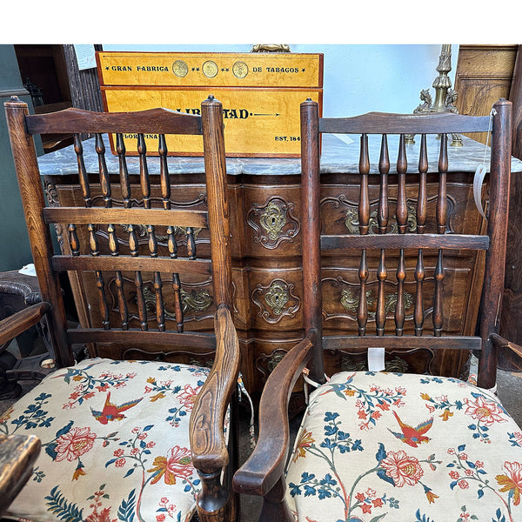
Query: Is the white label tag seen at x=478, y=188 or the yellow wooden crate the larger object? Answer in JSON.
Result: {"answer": "yellow wooden crate"}
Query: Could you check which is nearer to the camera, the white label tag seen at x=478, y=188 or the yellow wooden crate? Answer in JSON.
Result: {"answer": "white label tag"}
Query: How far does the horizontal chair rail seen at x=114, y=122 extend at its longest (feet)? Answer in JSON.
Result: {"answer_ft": 1.3}
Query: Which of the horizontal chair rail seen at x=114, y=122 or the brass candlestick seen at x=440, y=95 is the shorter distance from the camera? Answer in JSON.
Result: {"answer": "horizontal chair rail"}
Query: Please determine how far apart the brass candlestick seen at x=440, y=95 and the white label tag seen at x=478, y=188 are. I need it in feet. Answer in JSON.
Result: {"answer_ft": 2.1}
